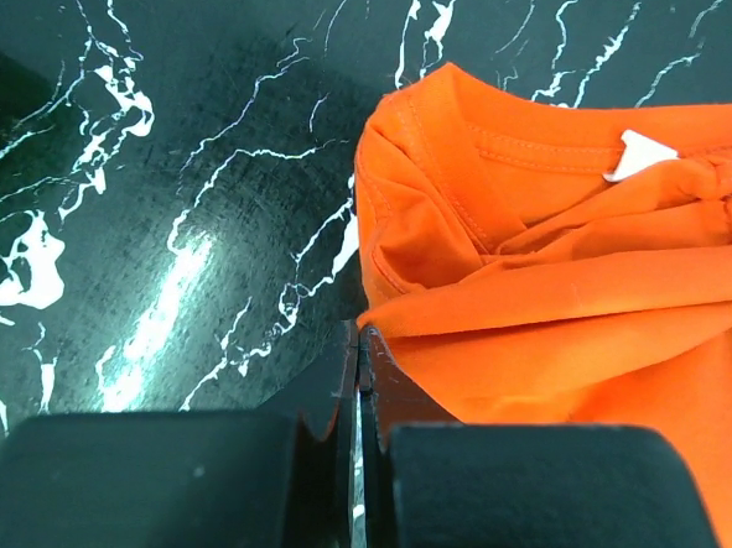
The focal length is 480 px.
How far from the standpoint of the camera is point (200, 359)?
206mm

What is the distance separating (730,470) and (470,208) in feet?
0.505

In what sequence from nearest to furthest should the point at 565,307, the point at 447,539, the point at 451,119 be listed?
the point at 447,539 → the point at 565,307 → the point at 451,119

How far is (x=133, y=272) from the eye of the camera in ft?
0.658

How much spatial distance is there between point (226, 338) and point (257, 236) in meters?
0.045

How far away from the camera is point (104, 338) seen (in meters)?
0.201

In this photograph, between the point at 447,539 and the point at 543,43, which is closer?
the point at 447,539

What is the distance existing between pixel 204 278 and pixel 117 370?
0.054m

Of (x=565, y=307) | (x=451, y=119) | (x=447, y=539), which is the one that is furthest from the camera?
(x=451, y=119)

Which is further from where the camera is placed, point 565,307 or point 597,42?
point 597,42

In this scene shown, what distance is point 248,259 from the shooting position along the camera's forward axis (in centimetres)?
20.4

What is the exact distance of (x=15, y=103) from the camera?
7.52 inches

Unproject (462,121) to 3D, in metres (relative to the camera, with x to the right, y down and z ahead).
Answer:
(0.039, -0.061, 0.194)

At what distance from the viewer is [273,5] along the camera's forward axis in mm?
197

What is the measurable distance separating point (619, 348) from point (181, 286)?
17.5 cm

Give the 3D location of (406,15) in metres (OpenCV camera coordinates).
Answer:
(0.017, -0.109, 0.202)

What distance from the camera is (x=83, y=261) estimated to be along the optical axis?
0.198m

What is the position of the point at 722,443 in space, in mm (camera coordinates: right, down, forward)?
(149, 71, 198)

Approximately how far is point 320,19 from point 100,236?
0.128 meters

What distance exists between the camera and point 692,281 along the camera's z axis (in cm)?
17.7

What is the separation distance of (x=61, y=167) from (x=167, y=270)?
2.32 inches

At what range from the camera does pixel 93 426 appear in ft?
0.113

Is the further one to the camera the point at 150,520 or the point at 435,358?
the point at 435,358
